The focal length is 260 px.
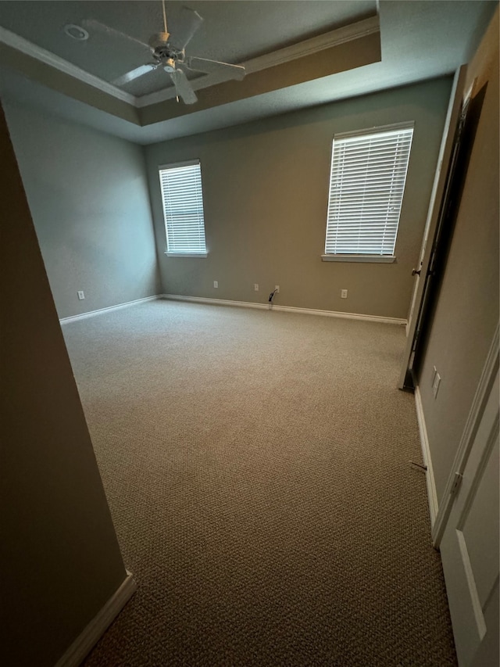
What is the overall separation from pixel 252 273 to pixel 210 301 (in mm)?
1012

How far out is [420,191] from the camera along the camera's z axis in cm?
302

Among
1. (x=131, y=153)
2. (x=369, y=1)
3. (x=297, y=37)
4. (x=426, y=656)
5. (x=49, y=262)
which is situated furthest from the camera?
(x=131, y=153)

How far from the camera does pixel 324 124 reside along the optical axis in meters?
3.23

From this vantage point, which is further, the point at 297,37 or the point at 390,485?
the point at 297,37

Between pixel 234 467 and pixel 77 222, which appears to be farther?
pixel 77 222

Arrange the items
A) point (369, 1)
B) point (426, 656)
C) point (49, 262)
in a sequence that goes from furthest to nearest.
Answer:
point (49, 262) > point (369, 1) > point (426, 656)

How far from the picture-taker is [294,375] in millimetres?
2320

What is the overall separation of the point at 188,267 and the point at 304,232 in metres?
2.24

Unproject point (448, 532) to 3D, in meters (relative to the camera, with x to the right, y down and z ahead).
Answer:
(0.73, 0.73, 0.95)

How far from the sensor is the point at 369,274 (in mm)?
3521

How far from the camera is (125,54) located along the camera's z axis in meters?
2.70

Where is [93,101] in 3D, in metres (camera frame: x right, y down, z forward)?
(-1.90, -2.82, 3.15)

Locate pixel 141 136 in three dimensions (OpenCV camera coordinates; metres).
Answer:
(-1.72, -3.10, 4.08)

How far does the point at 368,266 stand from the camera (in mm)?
3504

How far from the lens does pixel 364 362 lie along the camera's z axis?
2531mm

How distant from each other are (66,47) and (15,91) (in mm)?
777

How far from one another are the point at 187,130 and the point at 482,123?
150 inches

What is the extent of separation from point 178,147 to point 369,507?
5195 mm

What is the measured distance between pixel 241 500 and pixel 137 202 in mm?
4954

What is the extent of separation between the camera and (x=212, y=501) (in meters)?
1.25

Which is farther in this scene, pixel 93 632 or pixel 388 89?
pixel 388 89

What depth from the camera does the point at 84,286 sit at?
405 cm
